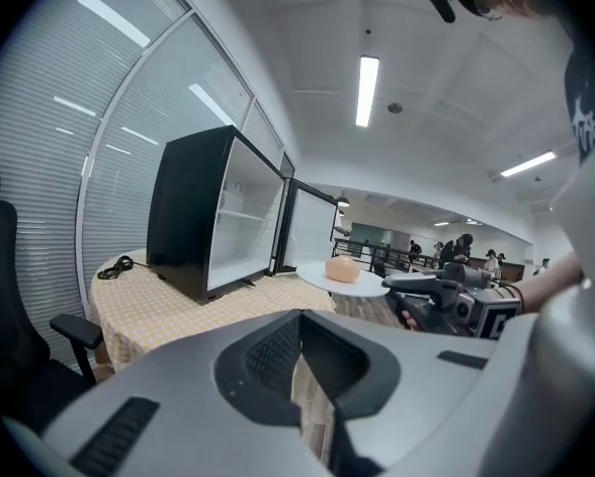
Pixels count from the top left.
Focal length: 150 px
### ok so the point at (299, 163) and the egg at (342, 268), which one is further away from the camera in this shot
The point at (299, 163) is the farther one.

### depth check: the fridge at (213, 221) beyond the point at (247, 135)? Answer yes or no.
no

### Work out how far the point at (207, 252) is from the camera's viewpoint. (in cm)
It's roughly 35.3 cm from the lens.

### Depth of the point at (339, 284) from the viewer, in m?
I'd say 0.193 m.

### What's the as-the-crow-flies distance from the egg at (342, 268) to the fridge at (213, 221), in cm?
Looks like 32.1 cm.

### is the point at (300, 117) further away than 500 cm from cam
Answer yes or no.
no

